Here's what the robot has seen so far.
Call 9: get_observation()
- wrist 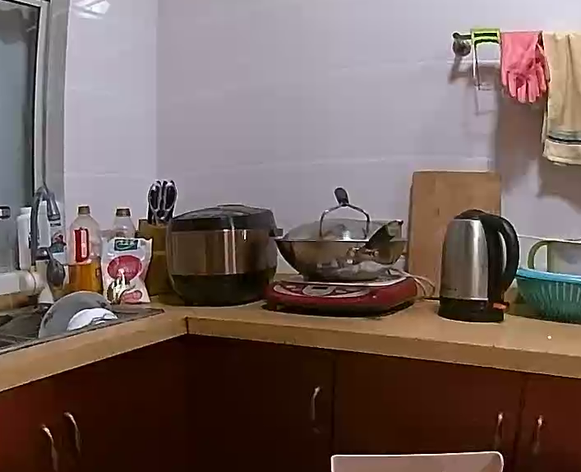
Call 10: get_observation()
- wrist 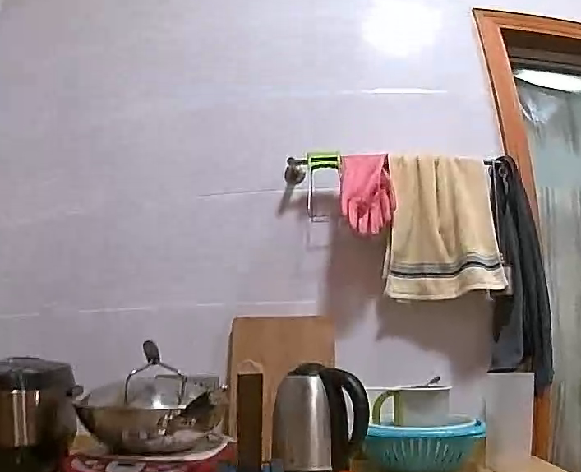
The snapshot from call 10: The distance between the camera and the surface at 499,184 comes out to 121.4 centimetres.
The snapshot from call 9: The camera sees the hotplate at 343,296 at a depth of 105.1 centimetres.
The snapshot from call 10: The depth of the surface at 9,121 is 150.7 centimetres.
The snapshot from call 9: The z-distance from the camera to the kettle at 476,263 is 101.4 centimetres.
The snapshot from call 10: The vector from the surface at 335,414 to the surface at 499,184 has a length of 74.2 centimetres.
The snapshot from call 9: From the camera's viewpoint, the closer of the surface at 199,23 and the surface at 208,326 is the surface at 208,326.
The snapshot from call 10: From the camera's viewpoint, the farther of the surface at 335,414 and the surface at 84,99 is the surface at 84,99.
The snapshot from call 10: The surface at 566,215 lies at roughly 150.2 centimetres from the camera.
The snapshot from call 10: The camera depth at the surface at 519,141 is 128.8 centimetres.
